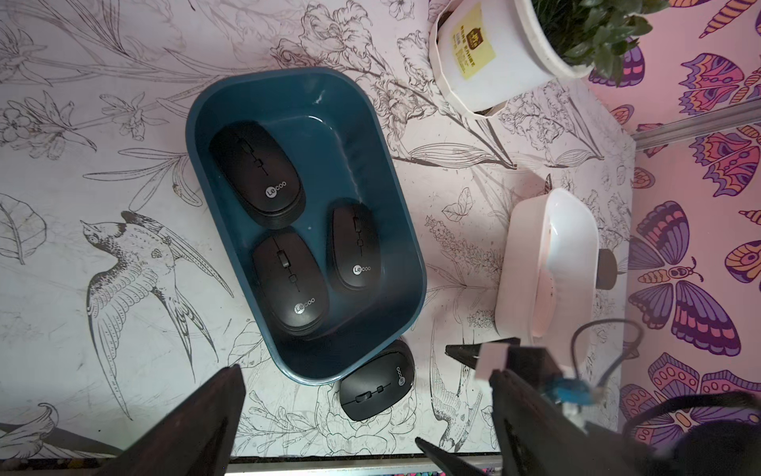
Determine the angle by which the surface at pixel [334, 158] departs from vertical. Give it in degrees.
84 deg.
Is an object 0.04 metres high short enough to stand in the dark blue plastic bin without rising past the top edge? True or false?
True.
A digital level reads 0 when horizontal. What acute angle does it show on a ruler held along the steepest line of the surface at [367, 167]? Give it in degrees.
83 deg.
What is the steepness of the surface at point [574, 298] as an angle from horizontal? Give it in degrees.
86 deg.
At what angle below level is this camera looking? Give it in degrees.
60 deg.
